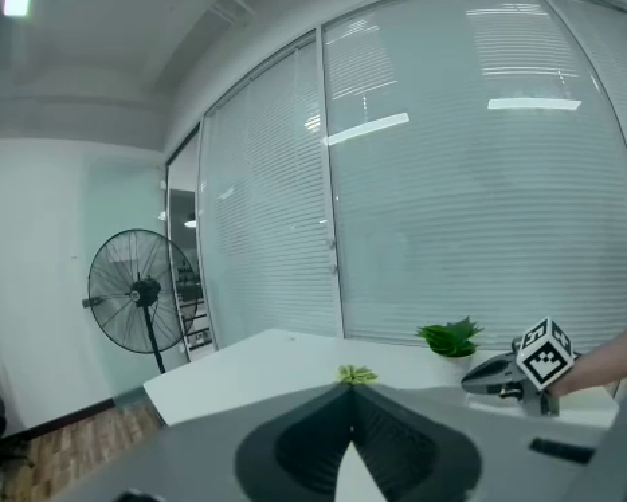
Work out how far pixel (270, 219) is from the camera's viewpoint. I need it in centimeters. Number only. 97.1
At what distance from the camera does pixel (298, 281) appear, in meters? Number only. 0.868
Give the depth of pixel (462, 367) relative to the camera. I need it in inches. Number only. 12.3
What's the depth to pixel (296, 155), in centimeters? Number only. 88.6
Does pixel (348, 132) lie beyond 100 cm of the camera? no
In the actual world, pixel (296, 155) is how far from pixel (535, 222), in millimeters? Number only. 922
